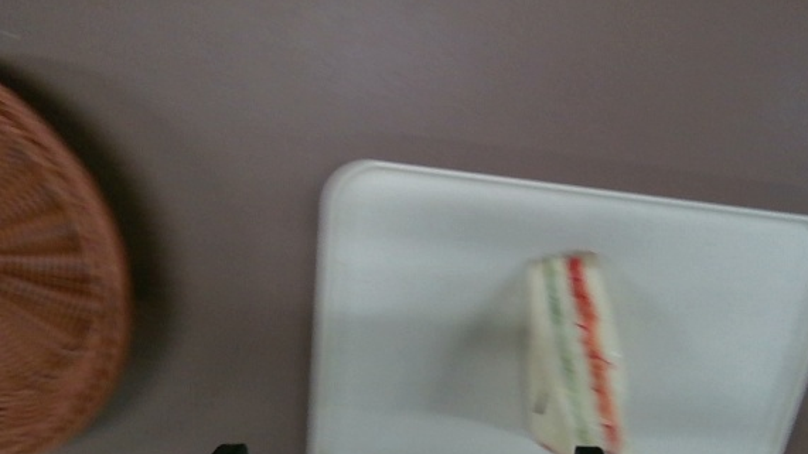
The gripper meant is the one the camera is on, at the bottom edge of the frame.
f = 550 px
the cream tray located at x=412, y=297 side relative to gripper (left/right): Left
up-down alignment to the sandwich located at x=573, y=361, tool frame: Down: 1.2in
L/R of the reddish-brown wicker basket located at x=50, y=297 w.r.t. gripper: Left
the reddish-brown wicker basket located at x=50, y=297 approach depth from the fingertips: 8.8in
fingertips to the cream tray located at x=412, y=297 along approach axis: 9.6in
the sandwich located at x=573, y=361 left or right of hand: Right
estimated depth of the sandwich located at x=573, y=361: 13.6in
